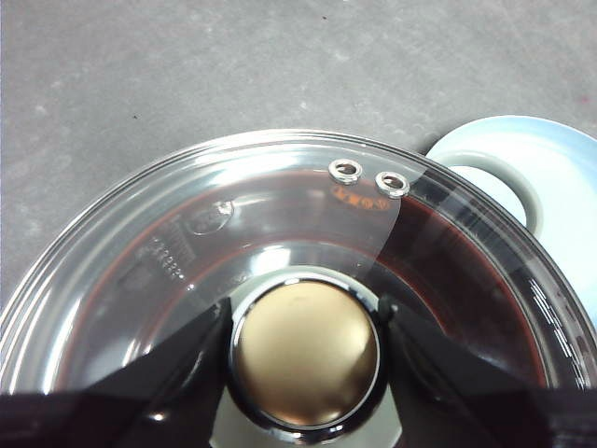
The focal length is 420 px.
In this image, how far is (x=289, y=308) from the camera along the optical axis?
0.387 ft

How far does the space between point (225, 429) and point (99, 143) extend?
1.124ft

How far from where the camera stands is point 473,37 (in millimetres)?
469

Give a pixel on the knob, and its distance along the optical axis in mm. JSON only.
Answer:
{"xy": [305, 353], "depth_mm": 112}

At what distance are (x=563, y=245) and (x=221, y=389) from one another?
0.337 metres

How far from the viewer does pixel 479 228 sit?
0.207 metres

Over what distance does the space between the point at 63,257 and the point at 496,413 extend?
0.186 metres

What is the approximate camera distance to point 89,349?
0.198 m

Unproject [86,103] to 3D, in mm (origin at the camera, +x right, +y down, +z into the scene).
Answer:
(-210, -116, 408)

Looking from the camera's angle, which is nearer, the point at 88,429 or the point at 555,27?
the point at 88,429

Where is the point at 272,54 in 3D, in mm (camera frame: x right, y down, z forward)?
(-35, -179, 448)

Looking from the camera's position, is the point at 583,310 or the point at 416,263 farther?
the point at 416,263

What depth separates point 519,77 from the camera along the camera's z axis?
0.442 m

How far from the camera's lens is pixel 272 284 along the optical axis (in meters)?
0.124

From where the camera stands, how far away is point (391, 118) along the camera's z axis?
1.352ft

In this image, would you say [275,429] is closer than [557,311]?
Yes

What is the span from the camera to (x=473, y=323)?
0.683ft

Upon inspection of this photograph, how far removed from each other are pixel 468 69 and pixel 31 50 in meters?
0.454
